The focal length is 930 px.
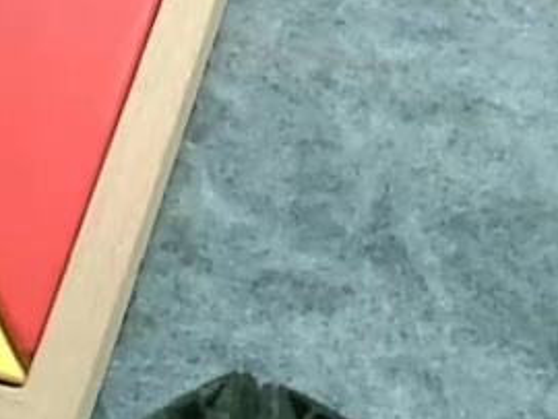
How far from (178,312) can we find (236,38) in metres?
0.056

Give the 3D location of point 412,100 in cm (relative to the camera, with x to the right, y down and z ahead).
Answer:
(2.5, -2.1, 17.6)

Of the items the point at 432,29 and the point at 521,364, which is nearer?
the point at 521,364

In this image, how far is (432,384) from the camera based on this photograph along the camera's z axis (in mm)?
157

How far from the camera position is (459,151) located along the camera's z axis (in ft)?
0.565

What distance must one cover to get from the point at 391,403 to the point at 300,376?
1.6 cm

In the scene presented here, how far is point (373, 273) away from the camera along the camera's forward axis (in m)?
0.164

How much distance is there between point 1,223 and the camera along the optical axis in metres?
0.158

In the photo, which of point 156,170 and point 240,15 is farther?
point 240,15

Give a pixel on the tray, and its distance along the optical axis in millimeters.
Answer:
[137,172], 163 millimeters

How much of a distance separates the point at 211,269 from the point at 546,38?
80 millimetres

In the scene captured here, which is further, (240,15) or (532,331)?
(240,15)

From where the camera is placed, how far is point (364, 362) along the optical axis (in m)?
0.159

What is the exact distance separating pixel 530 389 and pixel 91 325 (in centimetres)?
7.4

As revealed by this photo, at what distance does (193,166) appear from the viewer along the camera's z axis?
0.172 metres

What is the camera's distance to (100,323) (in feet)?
0.503

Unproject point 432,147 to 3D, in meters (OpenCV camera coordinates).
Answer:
(0.029, -0.012, 0.173)

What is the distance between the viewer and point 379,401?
0.513 ft
